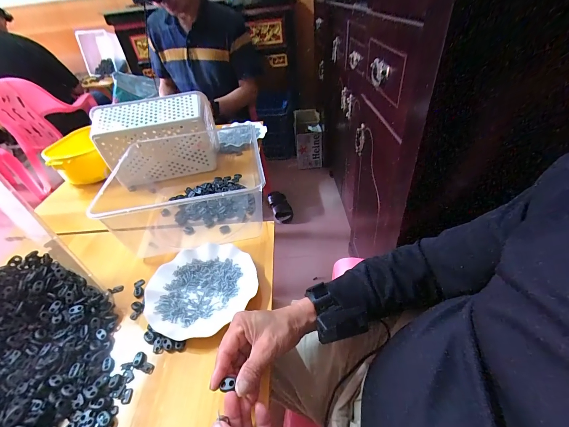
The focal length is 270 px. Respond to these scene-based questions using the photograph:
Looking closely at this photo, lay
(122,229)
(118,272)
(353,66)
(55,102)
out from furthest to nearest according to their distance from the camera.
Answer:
(55,102) → (353,66) → (118,272) → (122,229)

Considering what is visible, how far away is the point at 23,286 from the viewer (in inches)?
17.27

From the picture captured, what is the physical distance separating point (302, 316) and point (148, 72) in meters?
1.629

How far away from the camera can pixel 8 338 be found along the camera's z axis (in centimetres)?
40.3

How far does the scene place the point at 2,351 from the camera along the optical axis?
391 millimetres

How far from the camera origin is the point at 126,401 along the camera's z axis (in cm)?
35.6

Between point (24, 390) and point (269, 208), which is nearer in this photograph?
point (24, 390)

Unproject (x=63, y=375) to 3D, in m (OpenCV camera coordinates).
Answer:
(-0.304, 0.223, 0.371)

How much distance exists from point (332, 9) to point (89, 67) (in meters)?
2.114

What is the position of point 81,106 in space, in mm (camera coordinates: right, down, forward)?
(-1128, -596, 1502)

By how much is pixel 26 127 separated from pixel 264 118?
132.0cm

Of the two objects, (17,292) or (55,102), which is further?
(55,102)

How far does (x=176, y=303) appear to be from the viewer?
449 mm

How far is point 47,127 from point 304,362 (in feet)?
6.137

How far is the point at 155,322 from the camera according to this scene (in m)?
0.417

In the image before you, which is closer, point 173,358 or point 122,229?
point 173,358

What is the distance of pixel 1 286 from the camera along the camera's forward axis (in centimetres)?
43.3

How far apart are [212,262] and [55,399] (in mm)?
272

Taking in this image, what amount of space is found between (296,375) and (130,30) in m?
1.629

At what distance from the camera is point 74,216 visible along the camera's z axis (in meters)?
0.705

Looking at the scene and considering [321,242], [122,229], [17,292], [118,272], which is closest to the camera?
[17,292]

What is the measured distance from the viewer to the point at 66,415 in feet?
1.127

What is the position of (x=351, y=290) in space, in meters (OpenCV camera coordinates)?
(0.097, 0.112, 0.393)
